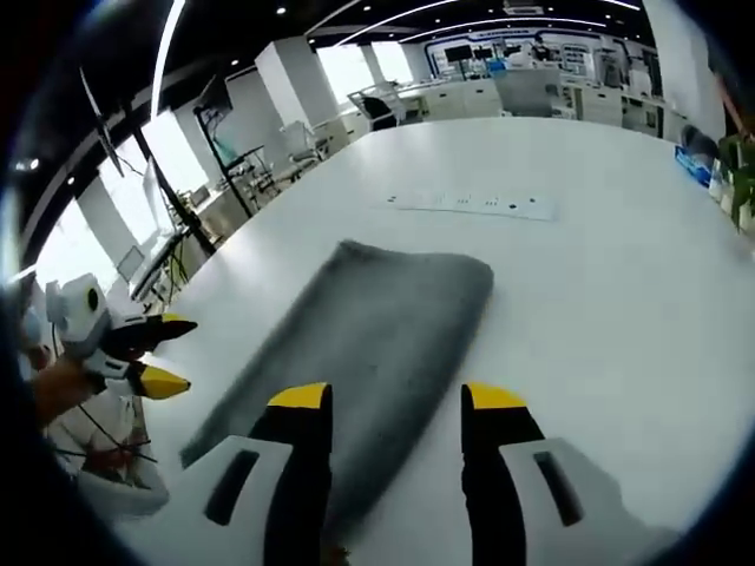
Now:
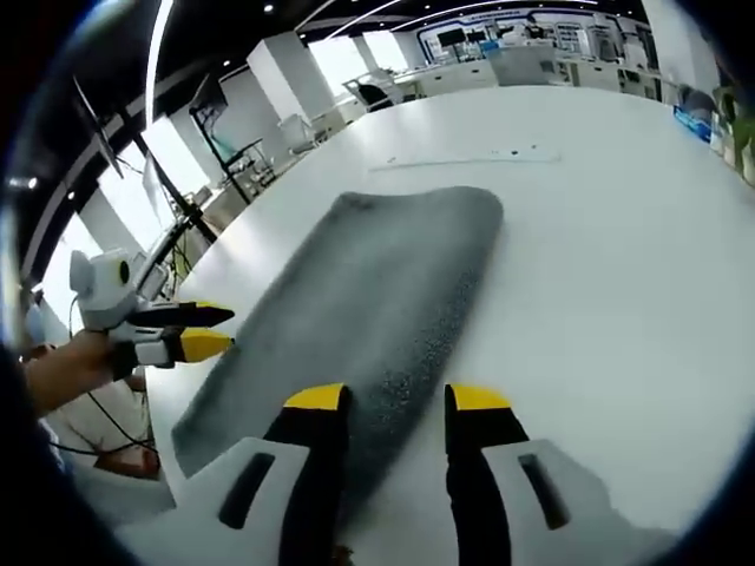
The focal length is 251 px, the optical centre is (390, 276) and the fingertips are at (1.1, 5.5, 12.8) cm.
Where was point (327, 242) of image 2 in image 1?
[326, 293]
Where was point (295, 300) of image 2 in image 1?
[296, 350]
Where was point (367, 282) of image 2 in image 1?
[364, 343]
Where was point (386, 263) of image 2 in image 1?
[382, 326]
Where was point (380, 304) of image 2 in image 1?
[372, 369]
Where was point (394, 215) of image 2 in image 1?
[392, 272]
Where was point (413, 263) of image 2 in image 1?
[407, 330]
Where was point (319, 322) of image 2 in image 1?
[317, 372]
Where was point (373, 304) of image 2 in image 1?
[365, 367]
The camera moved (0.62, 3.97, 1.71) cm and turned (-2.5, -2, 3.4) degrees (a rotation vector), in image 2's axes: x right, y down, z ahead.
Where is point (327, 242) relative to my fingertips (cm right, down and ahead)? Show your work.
Same point in image 1: (326, 293)
Lens distortion: small
Without the rotation = (326, 293) rotated by (2.5, 2, -3.4) degrees = (336, 285)
Parallax in y = 285 - 242 = 43 px
Pixels from centre = 285 - 276 = 9 px
Depth = (focal length × move down - pixels from centre × move ahead) / parallax = (251 × 3.97 - 9 × 1.71) / 43 = (996.47 - 15.39) / 43 = 981.08 / 43 = 22.8 cm
Right of the camera ≈ -5.9 cm
Down from the camera ≈ -3.2 cm
Offset = (right, down, depth) - fingertips = (-5.9, -3.2, 22.8) - (1.1, 5.5, 12.8) = (-7.0, -8.7, 10.0) cm
Between the fingers? no
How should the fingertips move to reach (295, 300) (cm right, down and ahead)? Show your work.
Same point in image 1: (296, 350)
Lens distortion: too large to triangulate
Depth by eye ≈ 20.4 cm
Right of the camera ≈ -8.1 cm
Down from the camera ≈ 2.1 cm
Offset = (right, down, depth) - fingertips = (-8.1, 2.1, 20.4) - (1.1, 5.5, 12.8) = (-9.2, -3.4, 7.6) cm
Between the fingers? no
